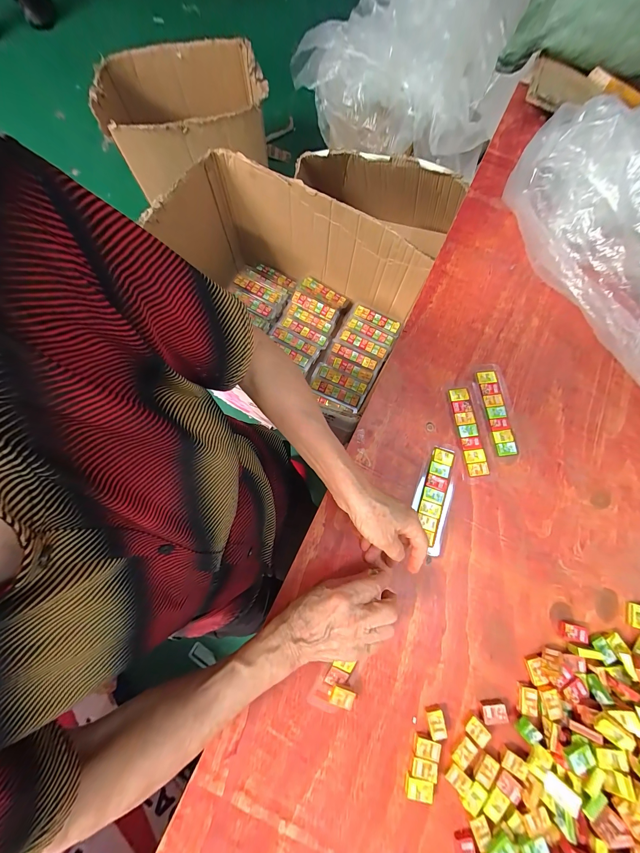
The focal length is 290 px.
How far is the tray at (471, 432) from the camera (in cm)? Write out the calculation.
Opposite edges: (457, 388), (479, 477)
Actual size ≈ 12.2 cm
Size in the image = √((479 - 457)² + (477 - 388)²) = 92 px
Depth = focal length × actual size / size in the image = 290 × 12.2 / 92 = 38.5 cm
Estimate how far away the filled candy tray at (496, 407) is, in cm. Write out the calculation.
Opposite edges: (484, 369), (508, 456)
Actual size ≈ 12.4 cm
Size in the image = √((508 - 484)² + (456 - 369)²) = 90 px
Depth = focal length × actual size / size in the image = 290 × 12.4 / 90 = 40.0 cm
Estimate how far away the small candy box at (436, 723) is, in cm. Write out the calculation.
Opposite edges: (433, 705), (440, 743)
Actual size ≈ 4.1 cm
Size in the image = √((440 - 433)² + (743 - 705)²) = 39 px
Depth = focal length × actual size / size in the image = 290 × 4.1 / 39 = 30.5 cm
